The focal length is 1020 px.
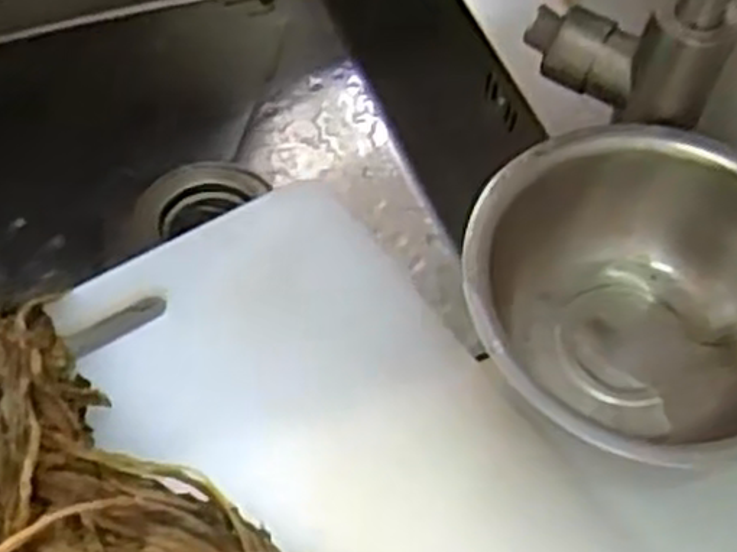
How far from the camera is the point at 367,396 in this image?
48.8cm

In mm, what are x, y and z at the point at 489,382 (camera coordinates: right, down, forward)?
(59, 52, 499)

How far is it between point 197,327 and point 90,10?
452mm

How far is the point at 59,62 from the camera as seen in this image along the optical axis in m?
0.85

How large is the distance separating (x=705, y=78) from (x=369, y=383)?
0.708ft

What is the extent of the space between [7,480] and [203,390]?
0.11m

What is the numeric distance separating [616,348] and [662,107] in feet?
0.40

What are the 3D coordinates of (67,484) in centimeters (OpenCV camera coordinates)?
(-12.2, 8.5, 41.1)

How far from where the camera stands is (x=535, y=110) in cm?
65.2

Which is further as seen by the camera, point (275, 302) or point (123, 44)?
point (123, 44)

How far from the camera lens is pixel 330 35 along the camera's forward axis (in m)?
0.86

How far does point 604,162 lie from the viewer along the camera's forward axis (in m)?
0.51

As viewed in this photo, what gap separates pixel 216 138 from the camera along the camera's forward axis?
2.648ft

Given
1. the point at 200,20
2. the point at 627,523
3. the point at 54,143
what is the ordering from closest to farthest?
the point at 627,523
the point at 54,143
the point at 200,20

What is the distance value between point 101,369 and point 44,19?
459mm

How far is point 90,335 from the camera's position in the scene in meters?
0.51

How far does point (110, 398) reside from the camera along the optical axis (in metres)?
0.48

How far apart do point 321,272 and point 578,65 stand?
0.17 meters

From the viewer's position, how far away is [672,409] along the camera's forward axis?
498 millimetres

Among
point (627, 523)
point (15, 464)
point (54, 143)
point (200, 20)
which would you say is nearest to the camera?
point (15, 464)

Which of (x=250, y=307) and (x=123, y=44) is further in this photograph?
(x=123, y=44)

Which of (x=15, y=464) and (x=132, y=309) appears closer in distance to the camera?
(x=15, y=464)

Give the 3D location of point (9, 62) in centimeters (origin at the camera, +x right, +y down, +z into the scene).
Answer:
(-29.5, -17.5, 84.3)
